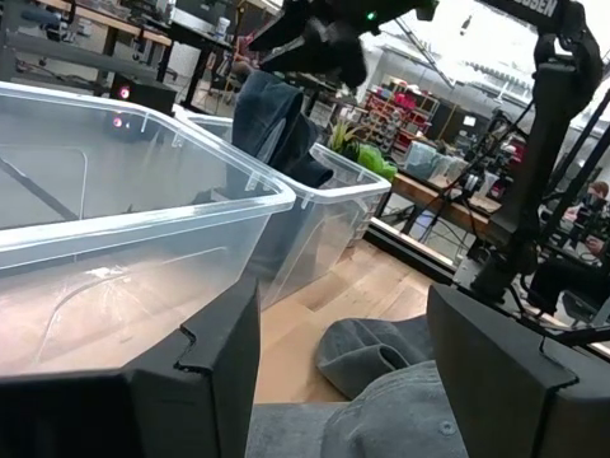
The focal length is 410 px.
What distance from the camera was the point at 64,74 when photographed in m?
3.080

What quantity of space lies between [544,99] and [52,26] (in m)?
3.192

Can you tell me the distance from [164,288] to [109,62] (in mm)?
3243

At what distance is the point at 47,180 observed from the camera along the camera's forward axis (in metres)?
0.348

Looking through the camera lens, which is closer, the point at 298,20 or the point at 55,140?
the point at 55,140

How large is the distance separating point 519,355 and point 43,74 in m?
3.653

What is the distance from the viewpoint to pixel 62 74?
307.4cm

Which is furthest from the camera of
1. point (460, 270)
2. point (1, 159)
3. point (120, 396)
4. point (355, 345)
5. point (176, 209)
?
point (460, 270)

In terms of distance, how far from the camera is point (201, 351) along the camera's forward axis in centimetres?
6.6

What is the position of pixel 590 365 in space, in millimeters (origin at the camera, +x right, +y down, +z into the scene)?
(45, 22, 62)

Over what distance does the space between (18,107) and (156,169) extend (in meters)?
0.127

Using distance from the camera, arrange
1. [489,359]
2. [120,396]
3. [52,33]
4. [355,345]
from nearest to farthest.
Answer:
[120,396]
[489,359]
[355,345]
[52,33]

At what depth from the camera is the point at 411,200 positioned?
209.8 centimetres

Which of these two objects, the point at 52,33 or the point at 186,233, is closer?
the point at 186,233

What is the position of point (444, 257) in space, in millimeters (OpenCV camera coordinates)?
(314, 64, 909)

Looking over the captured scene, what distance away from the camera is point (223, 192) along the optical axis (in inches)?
14.86

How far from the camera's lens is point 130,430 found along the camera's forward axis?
3.9 centimetres

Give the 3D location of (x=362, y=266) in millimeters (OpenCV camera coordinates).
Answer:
(102, 66, 714)

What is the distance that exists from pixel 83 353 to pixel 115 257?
0.070m

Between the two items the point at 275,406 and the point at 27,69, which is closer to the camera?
the point at 275,406

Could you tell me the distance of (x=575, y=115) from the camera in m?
0.589

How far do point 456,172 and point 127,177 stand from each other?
7.233 ft

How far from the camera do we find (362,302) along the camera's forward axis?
22.59 inches
